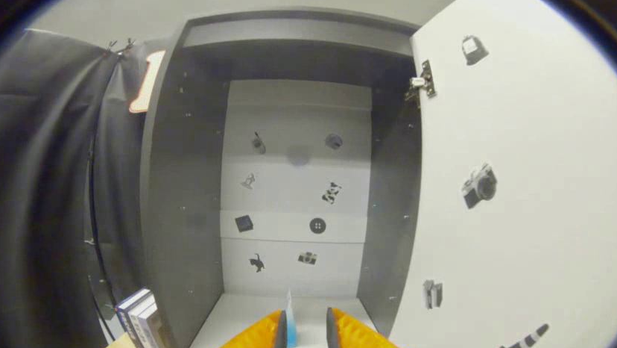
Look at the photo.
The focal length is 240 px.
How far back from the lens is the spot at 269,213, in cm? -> 55.9 cm.
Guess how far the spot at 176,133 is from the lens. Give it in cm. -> 32.7 cm.
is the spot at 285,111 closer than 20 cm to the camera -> No.
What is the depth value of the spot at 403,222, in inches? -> 14.1 in.
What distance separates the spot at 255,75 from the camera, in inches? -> 20.7 in.
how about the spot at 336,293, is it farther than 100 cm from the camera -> No.
